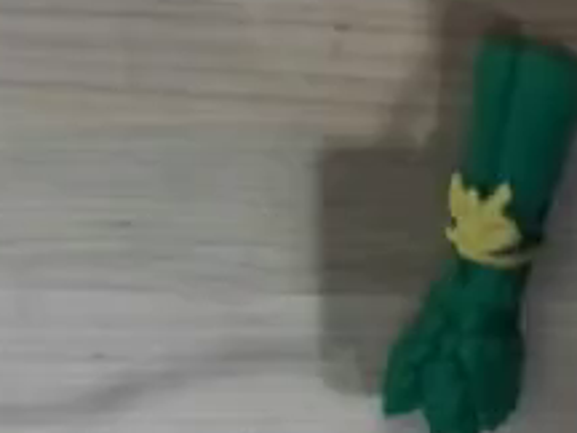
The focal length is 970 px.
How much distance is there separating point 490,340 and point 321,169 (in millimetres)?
55

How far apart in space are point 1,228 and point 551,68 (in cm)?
13.0

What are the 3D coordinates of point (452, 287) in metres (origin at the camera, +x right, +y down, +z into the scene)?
(0.037, 0.016, 0.219)

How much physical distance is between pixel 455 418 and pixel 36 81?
11.9 centimetres

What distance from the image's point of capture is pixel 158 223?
23.2 centimetres

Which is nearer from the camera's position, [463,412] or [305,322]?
[463,412]

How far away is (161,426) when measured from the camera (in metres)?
0.256

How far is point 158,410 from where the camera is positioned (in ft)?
0.834

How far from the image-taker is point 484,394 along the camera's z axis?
219 mm

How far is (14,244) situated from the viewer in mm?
235

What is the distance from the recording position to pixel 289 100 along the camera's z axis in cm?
21.8

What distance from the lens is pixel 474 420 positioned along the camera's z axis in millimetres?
220

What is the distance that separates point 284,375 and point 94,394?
0.162 ft

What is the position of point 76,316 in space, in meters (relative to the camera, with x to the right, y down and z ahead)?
(-0.052, 0.025, 0.243)

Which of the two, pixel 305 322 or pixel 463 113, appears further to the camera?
pixel 305 322

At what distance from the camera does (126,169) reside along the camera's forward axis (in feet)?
0.743

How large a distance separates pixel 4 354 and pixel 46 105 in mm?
67

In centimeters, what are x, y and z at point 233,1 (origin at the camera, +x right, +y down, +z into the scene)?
(-1.1, -4.4, 21.0)

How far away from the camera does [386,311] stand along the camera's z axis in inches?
9.44

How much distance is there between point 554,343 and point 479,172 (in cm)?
6.3

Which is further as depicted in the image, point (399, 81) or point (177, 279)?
point (177, 279)
